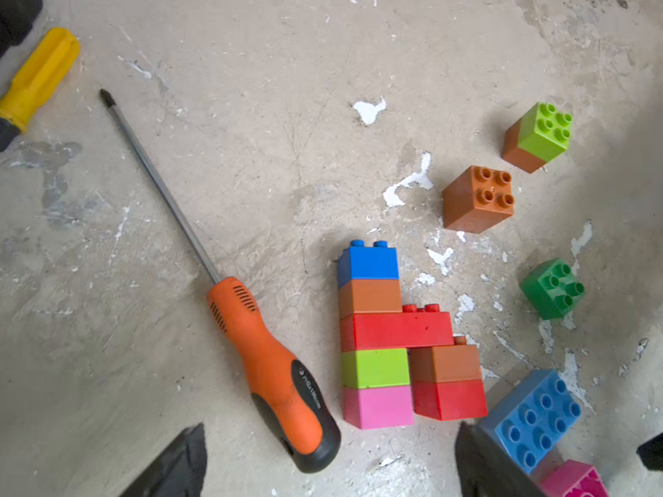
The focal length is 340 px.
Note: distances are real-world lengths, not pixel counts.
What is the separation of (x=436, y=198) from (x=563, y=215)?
0.408 feet

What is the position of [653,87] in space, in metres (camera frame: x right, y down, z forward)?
(0.371, -0.173, 0.393)

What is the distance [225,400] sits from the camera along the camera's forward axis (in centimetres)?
19.9

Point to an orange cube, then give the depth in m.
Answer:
(479,198), 0.235 m

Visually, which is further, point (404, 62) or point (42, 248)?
point (404, 62)

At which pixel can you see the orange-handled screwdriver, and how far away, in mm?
[273,370], 182 mm

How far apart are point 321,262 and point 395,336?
2.73 inches

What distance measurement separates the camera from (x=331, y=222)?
24.7cm

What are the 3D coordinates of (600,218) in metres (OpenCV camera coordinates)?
(0.247, -0.025, 0.313)

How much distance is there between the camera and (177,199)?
226mm

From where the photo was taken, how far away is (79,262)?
0.662 feet

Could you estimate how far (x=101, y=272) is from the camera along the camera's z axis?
0.666 feet

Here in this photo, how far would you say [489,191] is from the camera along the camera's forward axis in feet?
0.772

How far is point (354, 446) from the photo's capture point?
20.9 centimetres

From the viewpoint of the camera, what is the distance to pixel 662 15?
1.461 feet

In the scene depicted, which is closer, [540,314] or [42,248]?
[42,248]

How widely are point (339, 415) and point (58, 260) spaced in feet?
0.607

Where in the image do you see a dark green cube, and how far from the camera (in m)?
(552,286), 0.250 m

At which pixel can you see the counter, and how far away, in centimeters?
(114,321), 19.7 centimeters

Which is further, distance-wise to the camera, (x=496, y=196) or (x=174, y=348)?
(x=496, y=196)

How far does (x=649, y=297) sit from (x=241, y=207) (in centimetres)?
35.5
